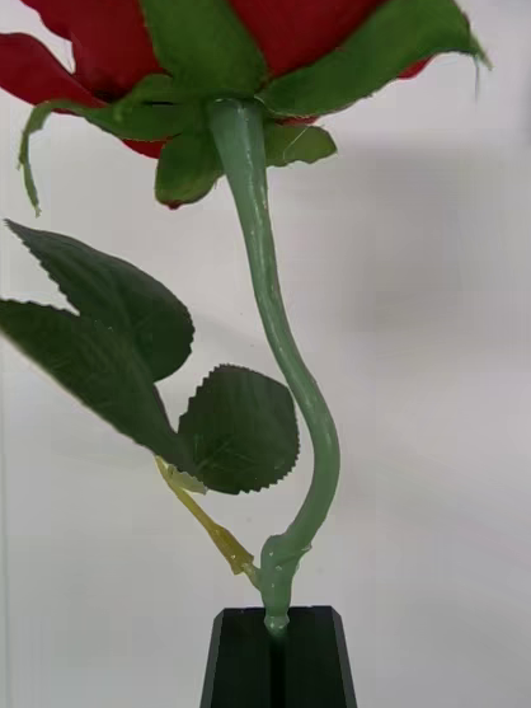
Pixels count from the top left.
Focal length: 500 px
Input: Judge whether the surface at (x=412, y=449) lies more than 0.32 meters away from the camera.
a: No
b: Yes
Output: a: No
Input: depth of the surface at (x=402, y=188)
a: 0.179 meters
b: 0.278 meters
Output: a: 0.179 meters
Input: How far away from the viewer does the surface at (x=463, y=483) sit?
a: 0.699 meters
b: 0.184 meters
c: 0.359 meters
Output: b: 0.184 meters
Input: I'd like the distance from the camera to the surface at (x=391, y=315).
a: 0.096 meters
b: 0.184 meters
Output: b: 0.184 meters
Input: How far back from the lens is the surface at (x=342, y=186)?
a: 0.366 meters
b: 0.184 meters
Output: b: 0.184 meters
